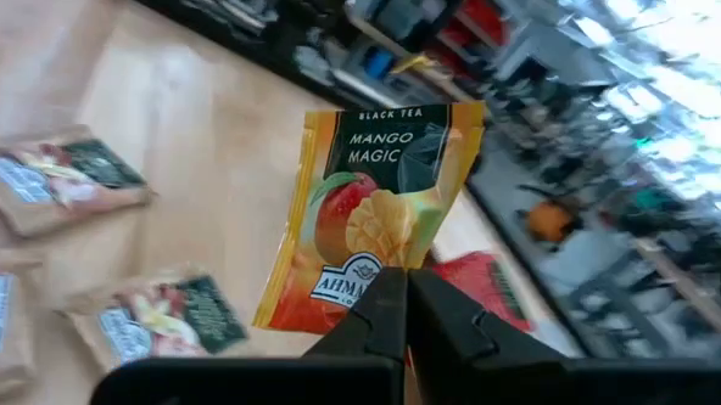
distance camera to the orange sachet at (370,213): 0.12 m
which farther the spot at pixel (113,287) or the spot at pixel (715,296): the spot at pixel (715,296)
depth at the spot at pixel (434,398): 0.08 m
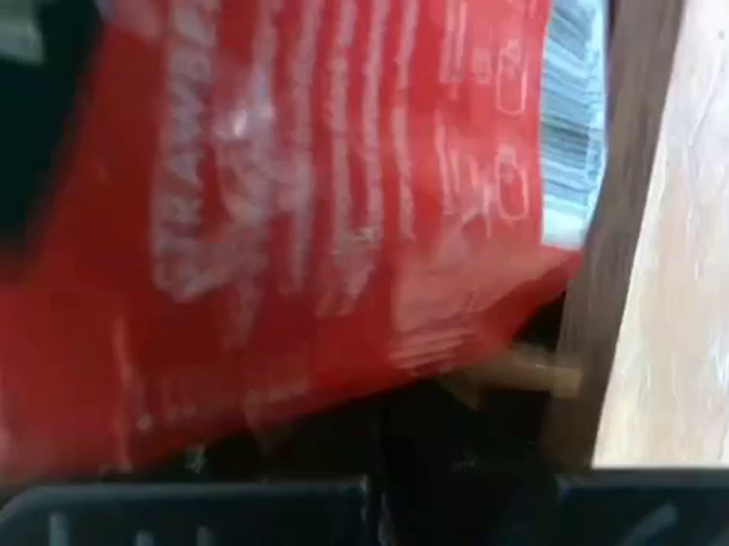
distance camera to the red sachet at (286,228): 0.09 m
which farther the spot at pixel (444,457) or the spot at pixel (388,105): the spot at pixel (388,105)
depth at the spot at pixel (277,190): 0.08 m
